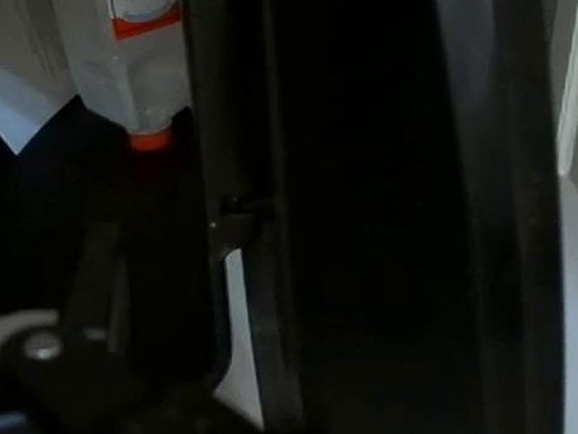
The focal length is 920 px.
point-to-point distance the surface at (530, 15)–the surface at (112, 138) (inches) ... 27.7
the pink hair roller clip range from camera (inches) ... not in frame
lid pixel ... (367, 48)
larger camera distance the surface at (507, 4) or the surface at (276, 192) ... surface at (276, 192)
